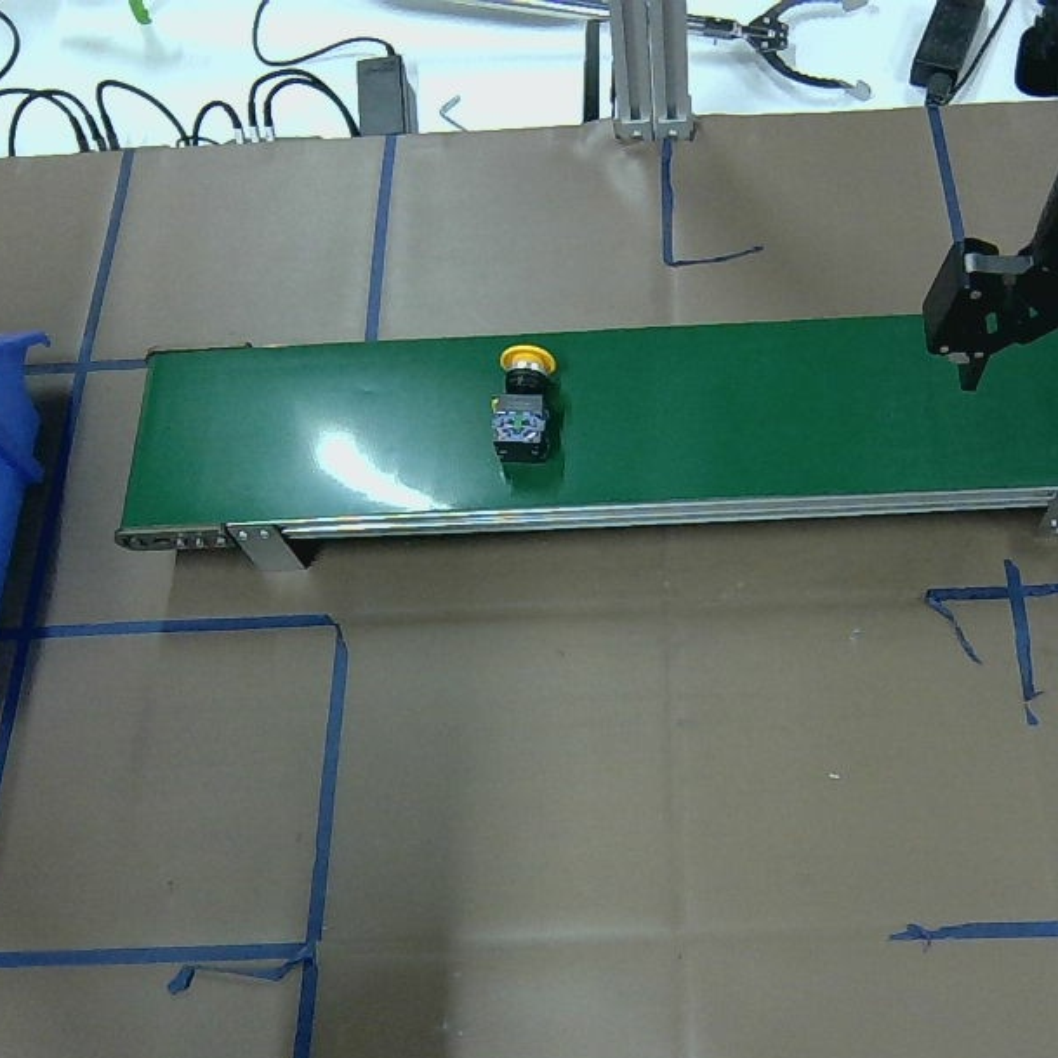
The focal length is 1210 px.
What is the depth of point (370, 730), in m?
0.858
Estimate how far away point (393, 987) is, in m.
0.782
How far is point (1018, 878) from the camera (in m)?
0.794
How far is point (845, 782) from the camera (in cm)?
82.5
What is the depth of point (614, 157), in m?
1.063
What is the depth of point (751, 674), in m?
0.863
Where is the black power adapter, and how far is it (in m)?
(388, 99), 1.209 m
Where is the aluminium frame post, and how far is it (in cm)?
(652, 105), 103.8 cm
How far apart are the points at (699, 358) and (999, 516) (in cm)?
25.0
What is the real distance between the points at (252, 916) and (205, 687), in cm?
17.5
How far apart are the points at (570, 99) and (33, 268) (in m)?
0.526
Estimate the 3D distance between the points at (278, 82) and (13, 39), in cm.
33.8
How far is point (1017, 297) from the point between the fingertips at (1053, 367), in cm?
8.5
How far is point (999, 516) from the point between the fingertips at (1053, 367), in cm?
26.0
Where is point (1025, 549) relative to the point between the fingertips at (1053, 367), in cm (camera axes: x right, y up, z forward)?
6.2, -8.1, 24.7
